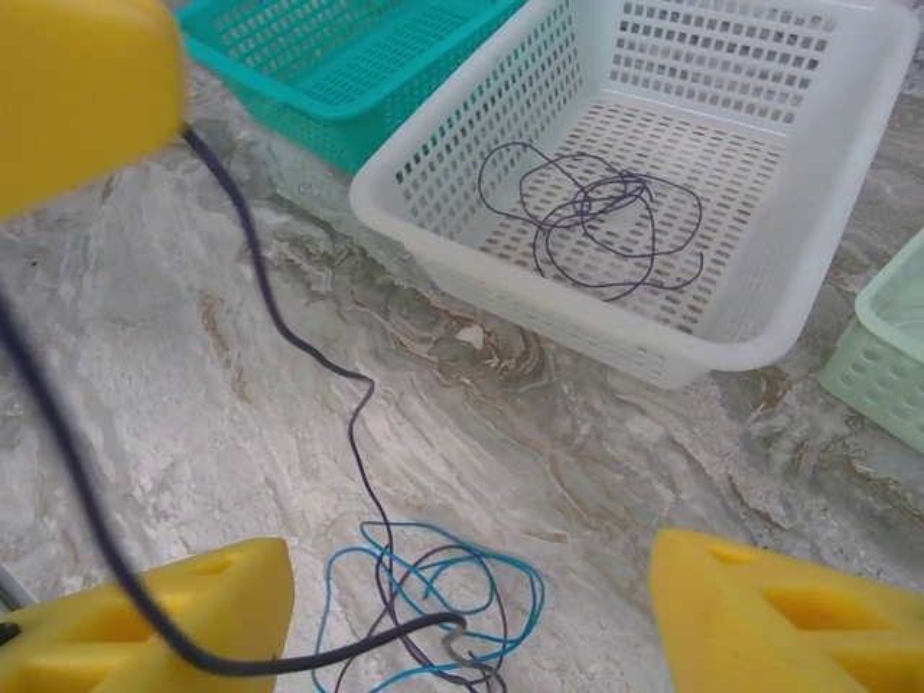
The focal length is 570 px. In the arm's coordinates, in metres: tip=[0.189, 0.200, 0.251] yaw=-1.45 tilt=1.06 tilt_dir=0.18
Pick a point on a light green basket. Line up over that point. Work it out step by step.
Light green basket: at (874, 371)
Going straight down, the gripper lands at: (525, 684)
Offset right in the picture ~ 0.203 m
Offset up in the picture ~ 0.139 m
Picture right, in the arm's axes = (cos(yaw), sin(yaw)) = (cos(-1.45), sin(-1.45)) = (0.121, -0.993)
Picture up, in the arm's axes = (-sin(yaw), cos(yaw)) = (0.993, 0.121)
Move = offset right * picture right + offset up * picture up = 0.203 * (0.121, -0.993) + 0.139 * (0.993, 0.121) = (0.163, -0.185) m
Target = tip + move = (0.189, 0.200) + (0.163, -0.185) = (0.352, 0.015) m
Length of the move = sqrt(0.163**2 + (-0.185)**2) = 0.247 m
Lined up before moving (within 0.02 m)? 0.247 >= 0.02, so no
